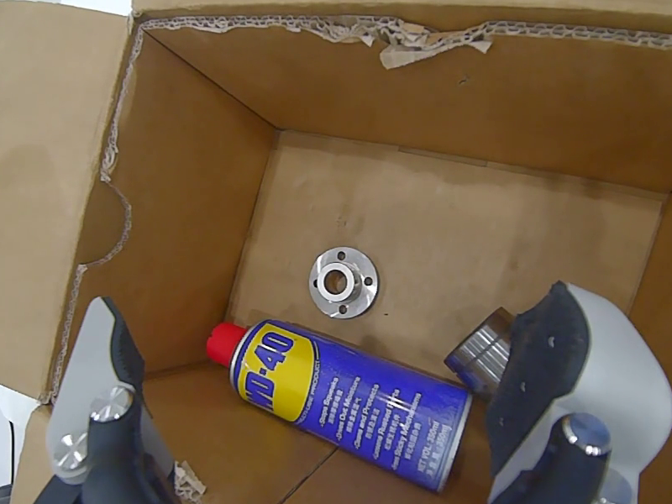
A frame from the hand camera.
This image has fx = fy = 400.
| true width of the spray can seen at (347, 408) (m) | 0.062 |
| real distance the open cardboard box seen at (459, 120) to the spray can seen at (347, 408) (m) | 0.186 |
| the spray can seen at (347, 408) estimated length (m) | 0.162 |
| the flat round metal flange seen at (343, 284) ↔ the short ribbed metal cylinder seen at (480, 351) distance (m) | 0.124 |
